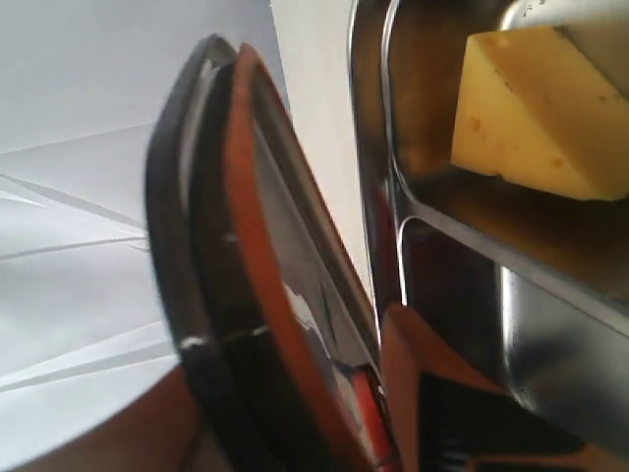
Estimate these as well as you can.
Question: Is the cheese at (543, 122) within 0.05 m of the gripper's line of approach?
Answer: No.

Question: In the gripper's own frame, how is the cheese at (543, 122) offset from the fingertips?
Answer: Right 0.064 m, up 0.047 m, forward 0.040 m.

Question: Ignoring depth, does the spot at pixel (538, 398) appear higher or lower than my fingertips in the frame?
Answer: Lower.

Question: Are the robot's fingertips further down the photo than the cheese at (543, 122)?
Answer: Yes.

